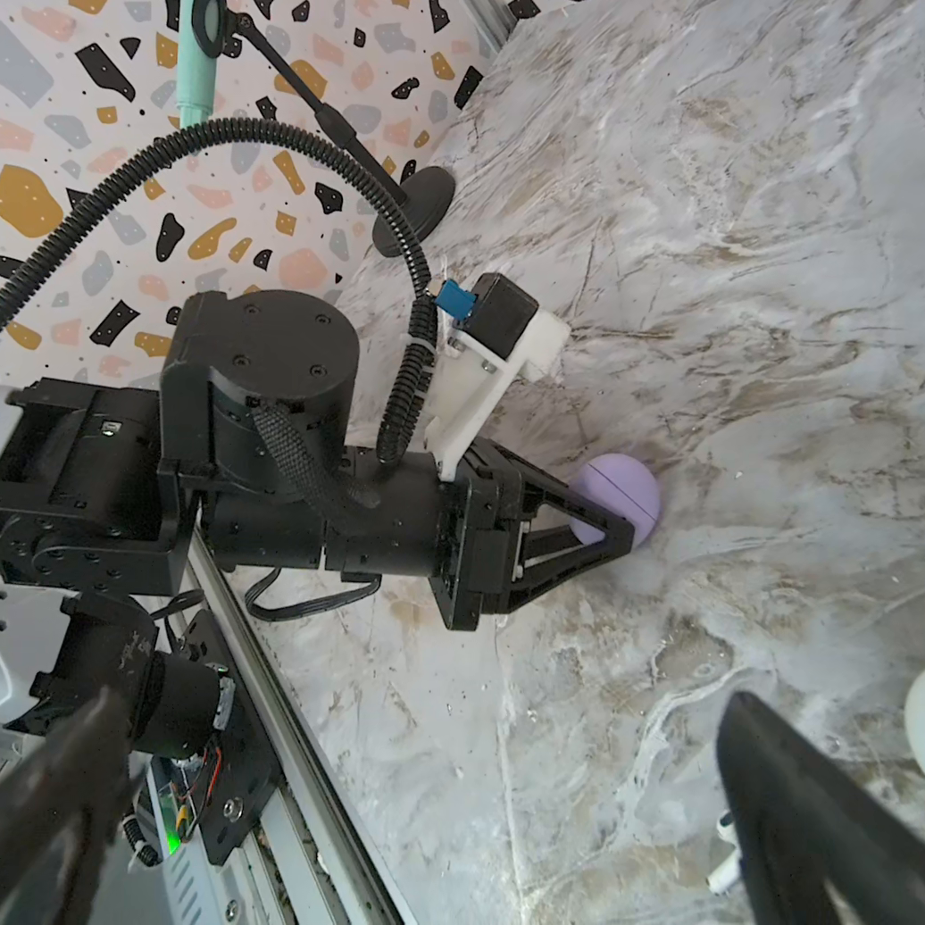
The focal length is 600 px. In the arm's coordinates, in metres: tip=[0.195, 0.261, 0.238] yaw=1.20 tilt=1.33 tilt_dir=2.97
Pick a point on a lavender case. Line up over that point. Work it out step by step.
Lavender case: at (623, 493)
Where the gripper would land: (806, 898)
Error right in the picture ≈ -0.015 m
Error up in the picture ≈ 0.156 m
Picture right, in the arm's axes = (cos(yaw), sin(yaw)) = (cos(1.20), sin(1.20)) = (0.362, 0.932)
Picture up, in the arm's axes = (-sin(yaw), cos(yaw)) = (-0.932, 0.362)
Move = error right × picture right + error up × picture up = -0.015 × (0.362, 0.932) + 0.156 × (-0.932, 0.362) = (-0.151, 0.042) m
Goal = tip + move = (0.195, 0.261) + (-0.151, 0.042) = (0.044, 0.303) m
Length of the move = √((-0.151)² + 0.042²) = 0.157 m
Lined up already (within 0.02 m)? 0.157 ≥ 0.02, so no
